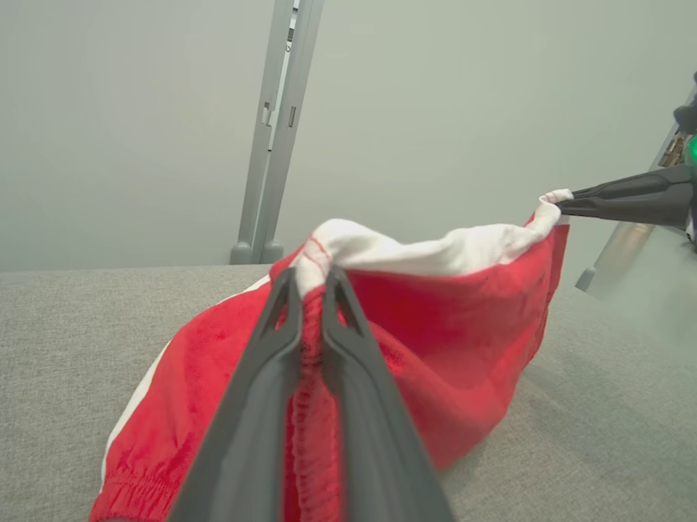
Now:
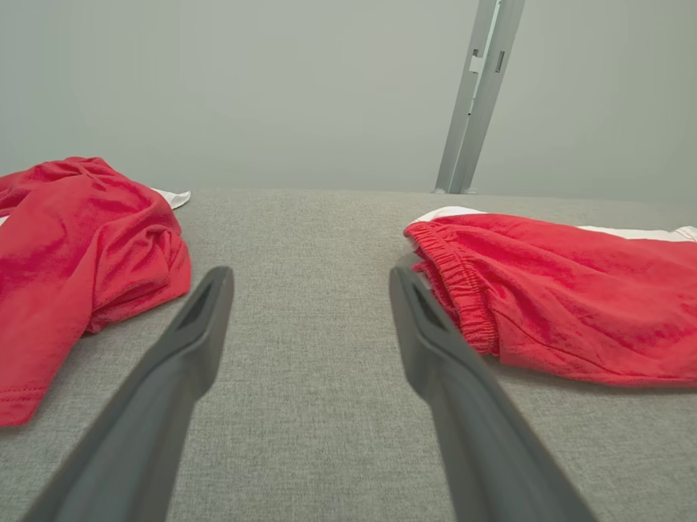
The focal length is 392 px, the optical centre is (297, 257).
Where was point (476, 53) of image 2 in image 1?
[268, 105]
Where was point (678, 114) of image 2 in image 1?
[443, 171]
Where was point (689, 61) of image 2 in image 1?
[449, 126]
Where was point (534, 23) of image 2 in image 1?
[320, 81]
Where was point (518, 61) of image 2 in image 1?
[308, 117]
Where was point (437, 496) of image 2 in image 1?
out of view
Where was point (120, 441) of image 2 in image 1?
on the gripper
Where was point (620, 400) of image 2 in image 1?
out of view
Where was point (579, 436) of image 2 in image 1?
out of view
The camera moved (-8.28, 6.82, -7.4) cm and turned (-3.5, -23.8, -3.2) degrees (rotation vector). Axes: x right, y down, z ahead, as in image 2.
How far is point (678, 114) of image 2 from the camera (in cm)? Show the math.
Match in image 1: (443, 171)
Lens distortion: too large to triangulate
Estimated depth ≈ 73.8 cm
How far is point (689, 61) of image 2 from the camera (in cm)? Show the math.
Match in image 1: (449, 126)
Lens distortion: too large to triangulate
Estimated depth ≈ 68.4 cm
